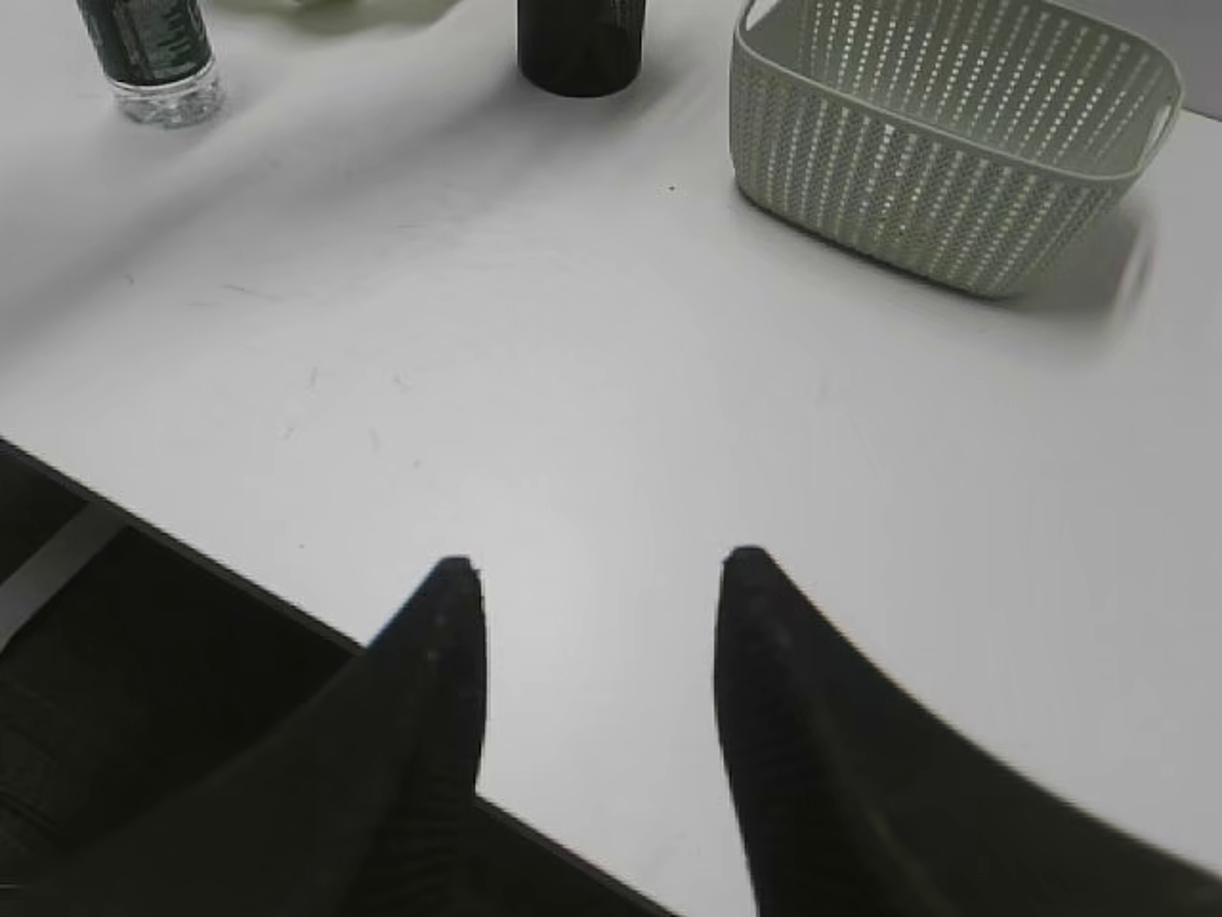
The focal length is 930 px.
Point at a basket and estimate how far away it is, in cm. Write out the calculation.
Pixel: (951, 138)
Edge pixels: (736, 45), (1125, 191)
Span in pixels = √((1125 - 736)² + (191 - 45)²) = 415 px
True span ≈ 18.8 cm
Depth = focal length · true span / span in pixels = 930 · 18.8 / 415 = 42.1 cm
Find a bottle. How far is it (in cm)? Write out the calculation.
Pixel: (155, 52)
Edge pixels: (103, 72), (207, 41)
Span in pixels = √((207 - 103)² + (72 - 41)²) = 109 px
True span ≈ 5.6 cm
Depth = focal length · true span / span in pixels = 930 · 5.6 / 109 = 47.8 cm
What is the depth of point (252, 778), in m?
0.072
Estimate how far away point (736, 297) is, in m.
0.477
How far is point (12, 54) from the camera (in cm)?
55.9
